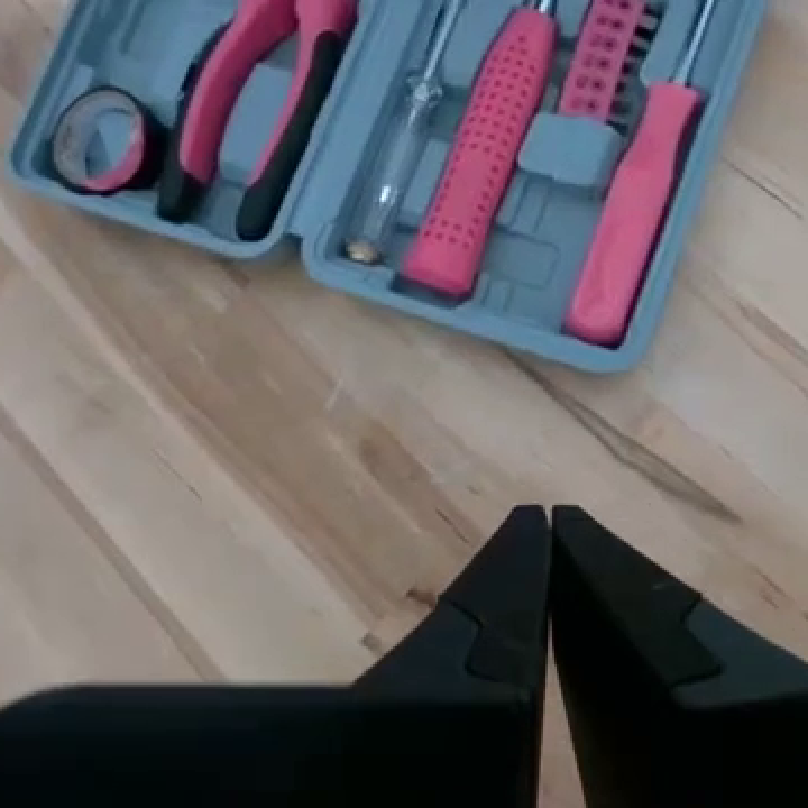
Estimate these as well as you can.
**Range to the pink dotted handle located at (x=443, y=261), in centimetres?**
24.3

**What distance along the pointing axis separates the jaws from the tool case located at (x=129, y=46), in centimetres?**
23.1

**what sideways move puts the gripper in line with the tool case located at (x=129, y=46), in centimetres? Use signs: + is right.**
-15.3

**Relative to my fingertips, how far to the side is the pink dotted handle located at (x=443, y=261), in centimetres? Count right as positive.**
-2.3

